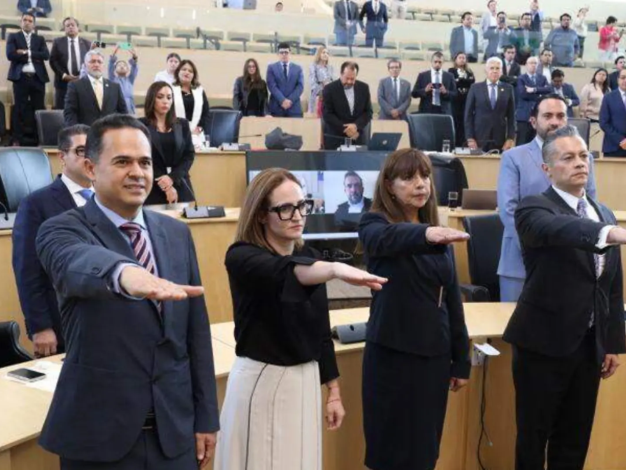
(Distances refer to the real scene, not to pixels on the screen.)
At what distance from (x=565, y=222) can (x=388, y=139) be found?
4.01 m

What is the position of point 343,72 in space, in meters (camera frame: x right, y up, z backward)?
(0.28, 1.45, -6.99)

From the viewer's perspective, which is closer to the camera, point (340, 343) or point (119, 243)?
point (119, 243)

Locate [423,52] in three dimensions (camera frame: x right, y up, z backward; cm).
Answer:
(174, 286, -1225)

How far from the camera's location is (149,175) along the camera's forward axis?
1.71 metres

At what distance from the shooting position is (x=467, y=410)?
3.07m

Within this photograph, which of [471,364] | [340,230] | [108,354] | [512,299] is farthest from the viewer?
[340,230]

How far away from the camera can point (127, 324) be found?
165cm

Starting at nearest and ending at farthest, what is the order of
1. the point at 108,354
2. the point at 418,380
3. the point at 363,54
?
1. the point at 108,354
2. the point at 418,380
3. the point at 363,54

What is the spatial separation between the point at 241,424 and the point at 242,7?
12.8m

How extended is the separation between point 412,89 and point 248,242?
7.98 meters

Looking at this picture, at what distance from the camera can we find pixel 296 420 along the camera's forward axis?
204 centimetres

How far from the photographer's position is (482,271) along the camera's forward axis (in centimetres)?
399

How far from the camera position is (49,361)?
251cm

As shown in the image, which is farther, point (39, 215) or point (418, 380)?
point (39, 215)

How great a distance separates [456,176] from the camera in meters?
5.90

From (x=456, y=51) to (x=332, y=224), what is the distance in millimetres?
6460

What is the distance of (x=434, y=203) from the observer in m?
2.41

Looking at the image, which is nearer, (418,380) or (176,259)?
(176,259)

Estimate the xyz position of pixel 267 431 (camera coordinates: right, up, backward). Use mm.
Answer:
(-118, -504, -2022)

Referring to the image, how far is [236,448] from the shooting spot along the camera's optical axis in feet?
6.71

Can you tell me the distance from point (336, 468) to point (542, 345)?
2.80 feet

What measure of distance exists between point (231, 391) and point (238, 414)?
7cm
